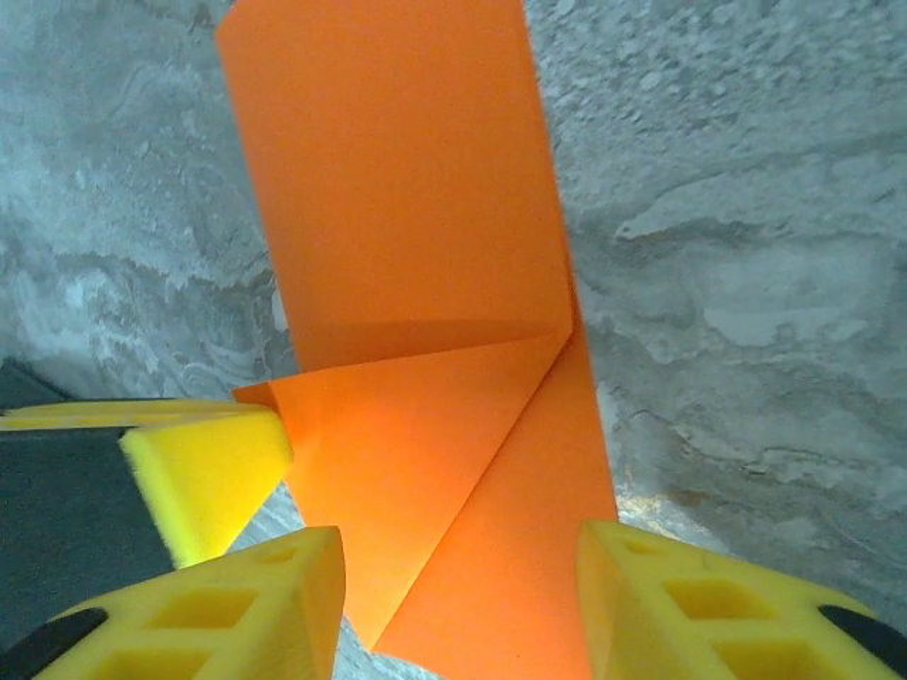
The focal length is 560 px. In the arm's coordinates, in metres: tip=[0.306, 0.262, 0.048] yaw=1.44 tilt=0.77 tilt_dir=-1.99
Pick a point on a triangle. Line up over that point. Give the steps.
Triangle: at (410, 468)
Going straight down, the gripper lands at: (561, 483)
Offset right in the image: about -0.041 m
Offset up in the image: about -0.007 m (measured in the arm's xy plane; from this camera angle, the point appears above the landing spot)
Image right, in the arm's axes = (cos(yaw), sin(yaw)) = (cos(1.44), sin(1.44)) = (0.130, 0.991)
Image up, in the arm's axes = (-sin(yaw), cos(yaw)) = (-0.991, 0.130)
Move = offset right * image right + offset up * image up = -0.041 * (0.130, 0.991) + (-0.007) * (-0.991, 0.130) = (0.002, -0.042) m
New position = tip + move = (0.306, 0.262) + (0.002, -0.042) = (0.308, 0.220) m
Length of the move = sqrt(0.002^2 + (-0.042)^2) = 0.042 m
Lined up already (within 0.02 m)? 0.042 >= 0.02, so no
